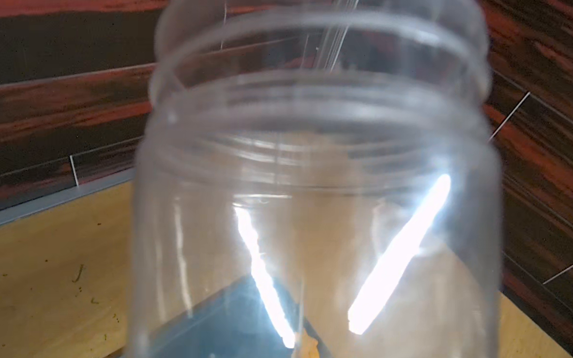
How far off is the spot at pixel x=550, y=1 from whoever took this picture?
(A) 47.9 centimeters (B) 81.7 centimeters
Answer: (A) 47.9 centimeters
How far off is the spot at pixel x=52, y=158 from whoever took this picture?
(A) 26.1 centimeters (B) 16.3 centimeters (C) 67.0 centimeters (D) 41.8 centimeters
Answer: (D) 41.8 centimeters
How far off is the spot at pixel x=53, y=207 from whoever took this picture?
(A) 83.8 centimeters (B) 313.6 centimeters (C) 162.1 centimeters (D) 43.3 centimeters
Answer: (D) 43.3 centimeters
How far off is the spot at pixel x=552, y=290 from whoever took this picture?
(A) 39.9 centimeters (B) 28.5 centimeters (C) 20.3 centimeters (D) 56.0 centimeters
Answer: (D) 56.0 centimeters
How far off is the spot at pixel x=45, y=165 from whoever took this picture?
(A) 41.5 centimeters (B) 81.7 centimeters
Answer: (A) 41.5 centimeters
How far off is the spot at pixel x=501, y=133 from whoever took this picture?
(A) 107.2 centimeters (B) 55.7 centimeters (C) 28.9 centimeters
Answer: (B) 55.7 centimeters
